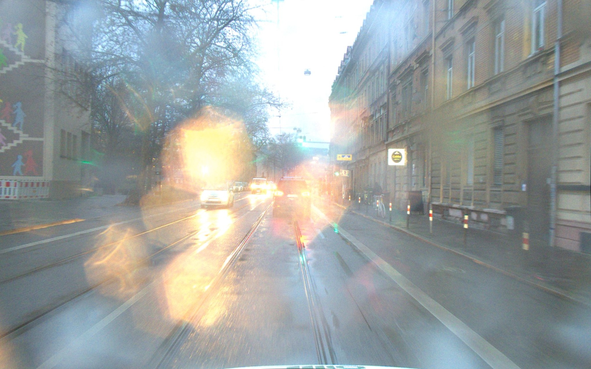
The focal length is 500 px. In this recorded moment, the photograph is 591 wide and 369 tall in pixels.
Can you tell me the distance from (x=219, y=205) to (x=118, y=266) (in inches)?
782

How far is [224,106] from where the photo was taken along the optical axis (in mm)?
38797

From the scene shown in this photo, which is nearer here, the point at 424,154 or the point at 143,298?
the point at 143,298

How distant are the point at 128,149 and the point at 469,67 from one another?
51752 mm

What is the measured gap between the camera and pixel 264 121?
214ft

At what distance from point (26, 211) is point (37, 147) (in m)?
3.98

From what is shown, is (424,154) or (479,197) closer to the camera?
(479,197)

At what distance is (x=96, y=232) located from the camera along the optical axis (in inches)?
569

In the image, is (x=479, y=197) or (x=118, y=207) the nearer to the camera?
(x=479, y=197)

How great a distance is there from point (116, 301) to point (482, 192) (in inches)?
575

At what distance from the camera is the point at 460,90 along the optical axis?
2060 cm

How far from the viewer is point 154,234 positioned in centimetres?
1404

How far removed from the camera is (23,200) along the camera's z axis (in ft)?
86.0

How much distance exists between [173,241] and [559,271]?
867cm

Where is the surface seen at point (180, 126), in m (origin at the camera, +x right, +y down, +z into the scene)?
(-14.47, -6.28, 59.94)

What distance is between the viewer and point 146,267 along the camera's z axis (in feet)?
28.9

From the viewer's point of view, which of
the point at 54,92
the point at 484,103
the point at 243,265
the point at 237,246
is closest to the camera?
the point at 243,265

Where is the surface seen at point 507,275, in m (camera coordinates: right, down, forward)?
(3.82, 1.66, 9.15)

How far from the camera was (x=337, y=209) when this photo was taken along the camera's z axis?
45.2 meters

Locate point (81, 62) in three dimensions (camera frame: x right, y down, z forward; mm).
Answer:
(-10025, -5203, 22782)

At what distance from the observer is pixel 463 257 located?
11.3 meters

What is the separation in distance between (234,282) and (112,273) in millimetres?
2023

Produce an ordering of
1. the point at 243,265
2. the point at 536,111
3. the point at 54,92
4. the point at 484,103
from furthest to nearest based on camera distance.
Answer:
the point at 54,92
the point at 484,103
the point at 536,111
the point at 243,265
